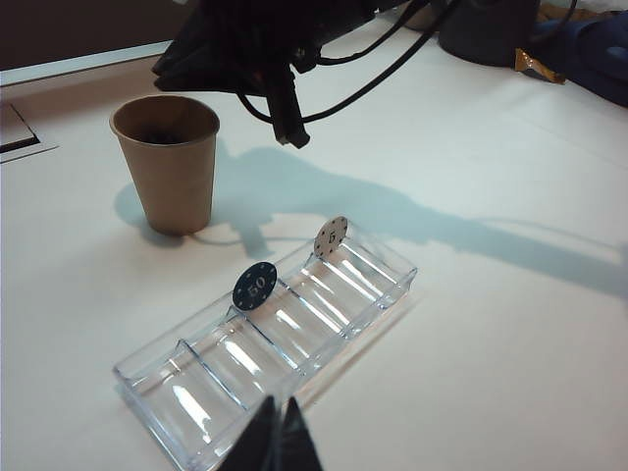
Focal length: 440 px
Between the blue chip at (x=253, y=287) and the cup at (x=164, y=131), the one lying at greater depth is the cup.
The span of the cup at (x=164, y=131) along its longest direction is 4 inches.
